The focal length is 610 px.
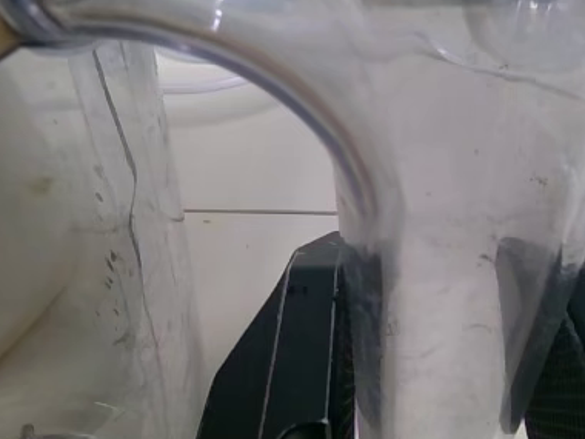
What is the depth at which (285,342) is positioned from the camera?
6.6 cm

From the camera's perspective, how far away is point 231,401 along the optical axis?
62 millimetres

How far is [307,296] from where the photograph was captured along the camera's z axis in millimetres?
71

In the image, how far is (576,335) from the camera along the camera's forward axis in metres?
0.065

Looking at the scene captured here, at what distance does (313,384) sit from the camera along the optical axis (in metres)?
0.063

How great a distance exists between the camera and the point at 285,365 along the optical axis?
0.064 m

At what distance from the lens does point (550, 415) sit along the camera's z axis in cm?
6.9

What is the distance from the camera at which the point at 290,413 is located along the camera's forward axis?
2.39 inches
